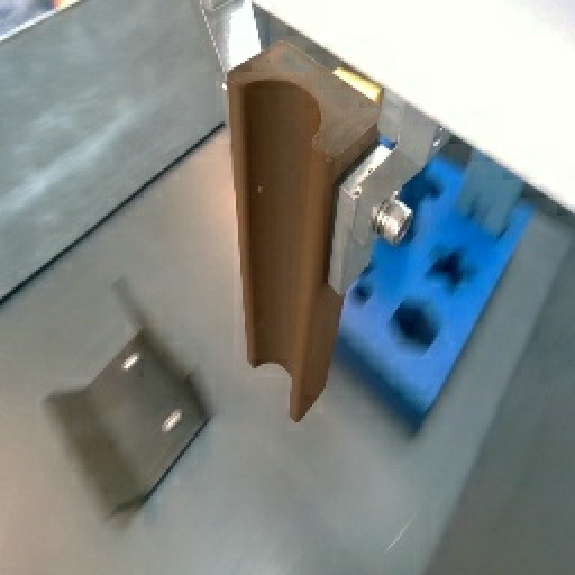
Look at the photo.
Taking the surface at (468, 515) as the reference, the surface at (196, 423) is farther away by 63 mm.
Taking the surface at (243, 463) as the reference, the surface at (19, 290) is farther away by 121 mm.
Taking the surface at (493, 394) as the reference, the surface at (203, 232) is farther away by 132 mm.
